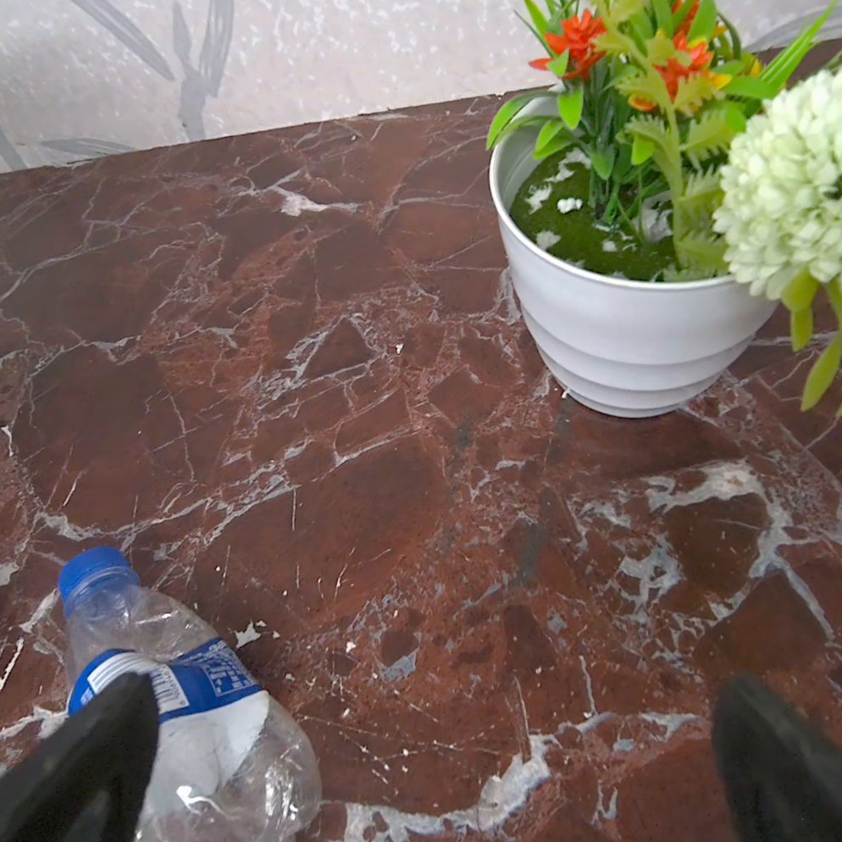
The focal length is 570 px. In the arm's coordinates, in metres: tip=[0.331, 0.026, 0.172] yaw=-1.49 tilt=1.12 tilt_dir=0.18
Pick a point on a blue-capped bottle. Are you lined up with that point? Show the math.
Blue-capped bottle: pixel (230, 801)
Where the gripper would land if lowered straight down: (504, 774)
Offset right in the image ≈ -0.098 m
Offset up in the image ≈ -0.007 m
Image right, in the arm's axes = (cos(yaw), sin(yaw)) = (cos(-1.49), sin(-1.49)) = (0.081, -0.997)
Image up, in the arm's axes = (-sin(yaw), cos(yaw)) = (0.997, 0.081)
Move = offset right · image right + offset up · image up = -0.098 · (0.081, -0.997) + (-0.007) · (0.997, 0.081) = (-0.015, 0.097) m
New position = tip + move = (0.331, 0.026) + (-0.015, 0.097) = (0.316, 0.123) m
Distance to move = √((-0.015)² + 0.097²) = 0.098 m
Lined up (within 0.02 m)? 0.098 ≥ 0.02, so no
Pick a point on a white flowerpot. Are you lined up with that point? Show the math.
White flowerpot: pixel (637, 342)
Where the gripper would land if lowered straight down: (504, 774)
Offset right in the image ≈ 0.069 m
Offset up in the image ≈ 0.123 m
Image right, in the arm's axes = (cos(yaw), sin(yaw)) = (cos(-1.49), sin(-1.49)) = (0.081, -0.997)
Image up, in the arm's axes = (-sin(yaw), cos(yaw)) = (0.997, 0.081)
Move = offset right · image right + offset up · image up = 0.069 · (0.081, -0.997) + 0.123 · (0.997, 0.081) = (0.128, -0.059) m
New position = tip + move = (0.331, 0.026) + (0.128, -0.059) = (0.459, -0.033) m
Distance to move = √(0.128² + (-0.059)²) = 0.141 m
Lined up (within 0.02 m)? 0.141 ≥ 0.02, so no
